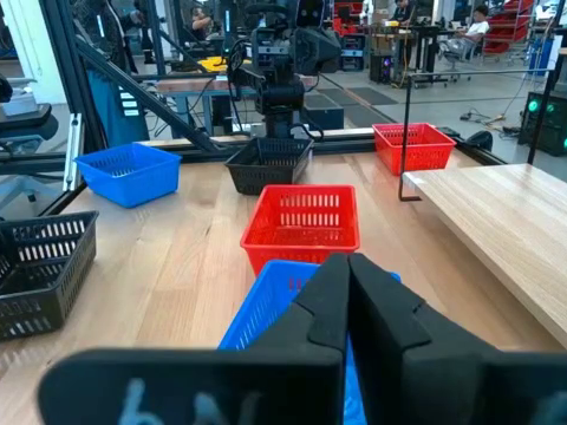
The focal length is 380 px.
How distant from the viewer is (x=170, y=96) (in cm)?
185.9

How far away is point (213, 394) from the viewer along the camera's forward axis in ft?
0.108

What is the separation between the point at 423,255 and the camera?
42.0cm

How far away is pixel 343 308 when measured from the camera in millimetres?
71

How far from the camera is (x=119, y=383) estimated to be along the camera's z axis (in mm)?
33

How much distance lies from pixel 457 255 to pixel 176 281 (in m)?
0.310

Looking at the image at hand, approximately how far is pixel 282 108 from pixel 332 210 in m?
0.317

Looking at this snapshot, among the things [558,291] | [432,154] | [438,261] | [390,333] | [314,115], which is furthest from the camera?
[314,115]

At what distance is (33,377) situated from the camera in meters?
0.298

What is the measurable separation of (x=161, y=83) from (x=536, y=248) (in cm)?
182.5

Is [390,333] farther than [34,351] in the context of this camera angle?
No

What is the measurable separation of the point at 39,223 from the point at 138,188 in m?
0.156

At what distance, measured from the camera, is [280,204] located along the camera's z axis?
48.0cm

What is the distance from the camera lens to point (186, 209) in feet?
1.831

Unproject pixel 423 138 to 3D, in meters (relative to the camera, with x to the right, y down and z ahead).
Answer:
(0.267, -0.141, 0.702)

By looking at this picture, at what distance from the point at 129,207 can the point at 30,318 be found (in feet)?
0.862

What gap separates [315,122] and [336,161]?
160.2 cm

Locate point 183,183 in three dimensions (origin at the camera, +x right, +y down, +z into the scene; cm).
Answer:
(-16.6, -4.9, 64.3)

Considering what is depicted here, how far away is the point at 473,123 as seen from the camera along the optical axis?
3.579 meters

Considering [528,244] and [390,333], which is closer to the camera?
[390,333]

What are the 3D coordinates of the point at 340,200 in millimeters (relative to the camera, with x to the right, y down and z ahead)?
(72, -16, 469)

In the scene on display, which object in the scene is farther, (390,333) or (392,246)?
(392,246)

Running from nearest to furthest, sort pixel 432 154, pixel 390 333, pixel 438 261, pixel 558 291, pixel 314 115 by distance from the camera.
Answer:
1. pixel 390 333
2. pixel 558 291
3. pixel 438 261
4. pixel 432 154
5. pixel 314 115
